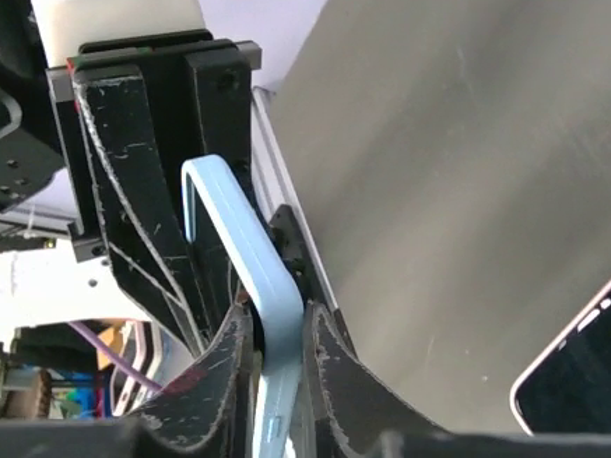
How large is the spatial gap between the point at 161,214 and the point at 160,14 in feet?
0.23

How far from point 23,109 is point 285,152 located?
37.6 centimetres

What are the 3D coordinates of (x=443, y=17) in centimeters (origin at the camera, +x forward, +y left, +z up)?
(43.1, -10.8, 16.5)

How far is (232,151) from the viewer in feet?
0.69

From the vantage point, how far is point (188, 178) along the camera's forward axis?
0.567 ft

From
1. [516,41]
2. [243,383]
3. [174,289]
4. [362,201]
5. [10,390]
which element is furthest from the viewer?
[10,390]

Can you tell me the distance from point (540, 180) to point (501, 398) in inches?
5.26

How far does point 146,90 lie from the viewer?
19.5 centimetres

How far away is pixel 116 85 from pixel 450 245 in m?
0.27

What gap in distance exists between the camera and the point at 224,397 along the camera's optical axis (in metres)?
0.08

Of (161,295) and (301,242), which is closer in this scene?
(161,295)

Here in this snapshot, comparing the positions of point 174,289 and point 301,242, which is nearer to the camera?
point 174,289

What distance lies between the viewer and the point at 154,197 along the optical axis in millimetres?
196

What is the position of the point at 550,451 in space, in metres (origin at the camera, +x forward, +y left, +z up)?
(0.034, -0.015, -0.014)

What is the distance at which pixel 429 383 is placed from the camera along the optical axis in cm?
37.8

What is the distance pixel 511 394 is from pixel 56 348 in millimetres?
3113

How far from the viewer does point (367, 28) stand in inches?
20.51

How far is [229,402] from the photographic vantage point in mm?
82

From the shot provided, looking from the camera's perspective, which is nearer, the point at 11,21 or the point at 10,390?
the point at 11,21

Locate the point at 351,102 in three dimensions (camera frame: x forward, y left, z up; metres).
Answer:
(0.523, -0.044, 0.120)

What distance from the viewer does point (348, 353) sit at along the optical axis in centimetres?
10.6

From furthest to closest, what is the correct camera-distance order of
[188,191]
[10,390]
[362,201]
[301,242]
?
[10,390], [301,242], [362,201], [188,191]

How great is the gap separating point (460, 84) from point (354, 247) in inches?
6.34
